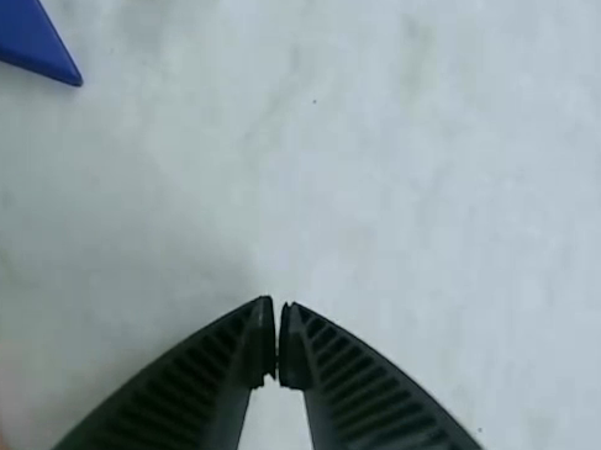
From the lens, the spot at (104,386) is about 4.8 inches away.
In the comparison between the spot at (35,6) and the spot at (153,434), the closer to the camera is the spot at (153,434).
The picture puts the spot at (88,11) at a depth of 5.0 inches.
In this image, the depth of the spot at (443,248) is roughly 5.5 inches.
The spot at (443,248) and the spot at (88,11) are 3.9 inches apart.
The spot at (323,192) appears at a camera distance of 5.3 inches.
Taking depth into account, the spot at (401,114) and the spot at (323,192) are 1.1 inches apart.
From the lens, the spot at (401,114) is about 5.5 inches away.
